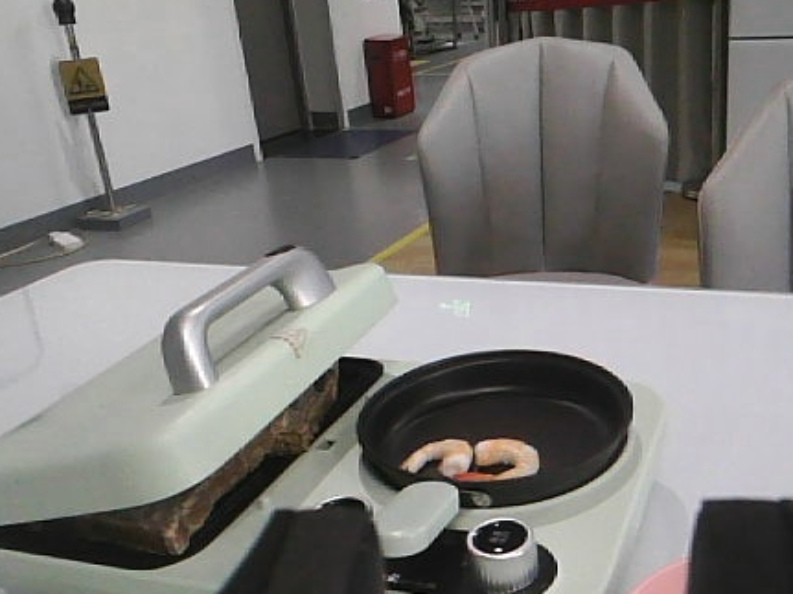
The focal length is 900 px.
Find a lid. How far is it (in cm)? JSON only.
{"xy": [124, 440], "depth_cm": 43.1}
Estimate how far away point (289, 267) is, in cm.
53.9
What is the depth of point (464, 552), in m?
0.438
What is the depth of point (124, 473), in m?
0.428
